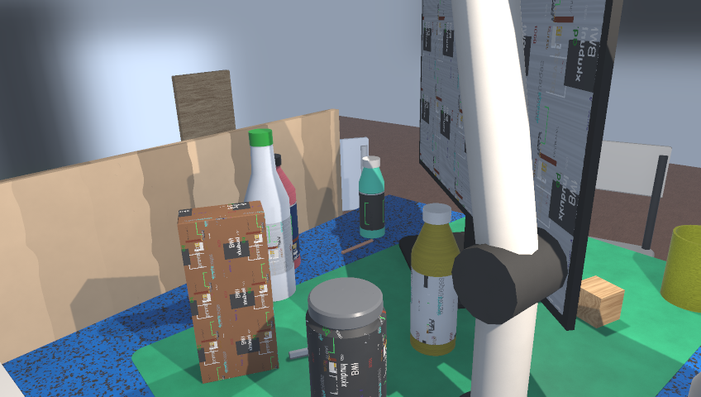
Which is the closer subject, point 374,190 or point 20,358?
point 20,358

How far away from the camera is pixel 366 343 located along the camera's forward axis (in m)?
0.423

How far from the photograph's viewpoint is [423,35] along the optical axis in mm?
897

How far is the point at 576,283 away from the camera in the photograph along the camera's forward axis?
17.58 inches

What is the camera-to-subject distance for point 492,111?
0.340 meters

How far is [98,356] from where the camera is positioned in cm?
58.3

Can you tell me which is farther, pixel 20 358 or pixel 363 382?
pixel 20 358

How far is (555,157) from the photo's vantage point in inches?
18.13

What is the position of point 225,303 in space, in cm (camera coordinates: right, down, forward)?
(-12.8, 10.7, 51.0)

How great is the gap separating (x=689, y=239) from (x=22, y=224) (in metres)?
0.914

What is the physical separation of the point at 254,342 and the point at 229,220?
0.144 meters

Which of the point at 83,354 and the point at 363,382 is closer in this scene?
the point at 363,382

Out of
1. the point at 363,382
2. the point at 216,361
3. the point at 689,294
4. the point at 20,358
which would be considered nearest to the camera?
the point at 363,382

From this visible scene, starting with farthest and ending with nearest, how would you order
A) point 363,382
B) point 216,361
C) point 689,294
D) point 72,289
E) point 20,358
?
point 72,289 → point 689,294 → point 20,358 → point 216,361 → point 363,382

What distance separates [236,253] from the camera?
0.495 m

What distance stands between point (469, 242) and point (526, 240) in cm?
39.8

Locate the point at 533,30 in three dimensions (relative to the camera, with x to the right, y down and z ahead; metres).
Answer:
(0.179, -0.164, 0.487)

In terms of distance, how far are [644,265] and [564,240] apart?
39.1 cm

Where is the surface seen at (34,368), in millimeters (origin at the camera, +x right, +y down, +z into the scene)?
(-359, 193, 567)

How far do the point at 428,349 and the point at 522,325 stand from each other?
208 millimetres

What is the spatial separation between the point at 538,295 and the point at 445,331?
211mm

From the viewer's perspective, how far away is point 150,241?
2.790ft

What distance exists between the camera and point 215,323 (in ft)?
1.687
